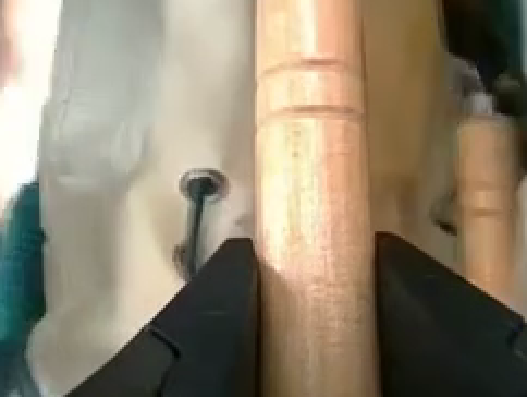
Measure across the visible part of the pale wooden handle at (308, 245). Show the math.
True span ≈ 1.5 cm
Edges: (258, 248), (371, 243)
Apparent span = √((371 − 258)² + (248 − 243)²) = 113 px
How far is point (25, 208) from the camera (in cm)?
14.7
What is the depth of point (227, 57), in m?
0.152
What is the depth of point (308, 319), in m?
0.087
